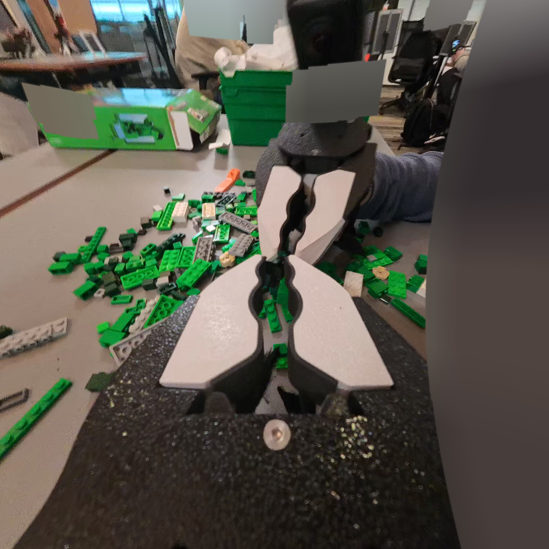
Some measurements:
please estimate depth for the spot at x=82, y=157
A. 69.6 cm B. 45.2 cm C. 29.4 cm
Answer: B
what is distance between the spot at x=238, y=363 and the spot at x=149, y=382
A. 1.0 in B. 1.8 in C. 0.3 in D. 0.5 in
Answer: A
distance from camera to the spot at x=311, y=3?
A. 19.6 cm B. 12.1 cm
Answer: B
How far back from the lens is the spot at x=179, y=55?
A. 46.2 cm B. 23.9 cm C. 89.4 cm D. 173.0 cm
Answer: D
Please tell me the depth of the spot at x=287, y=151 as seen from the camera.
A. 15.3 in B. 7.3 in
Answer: B
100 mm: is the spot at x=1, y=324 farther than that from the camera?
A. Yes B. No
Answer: A
